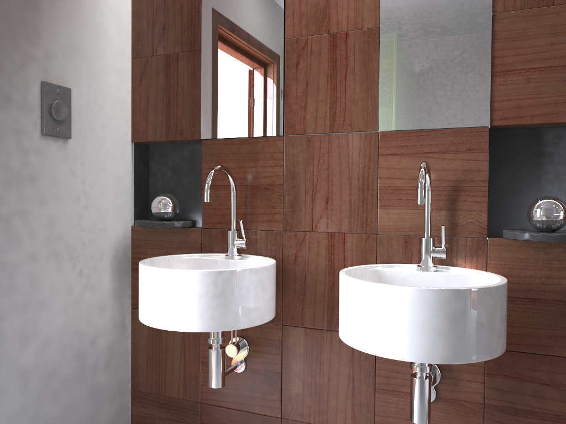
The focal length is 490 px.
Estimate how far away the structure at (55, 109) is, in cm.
153.6
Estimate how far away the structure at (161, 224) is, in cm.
182.1
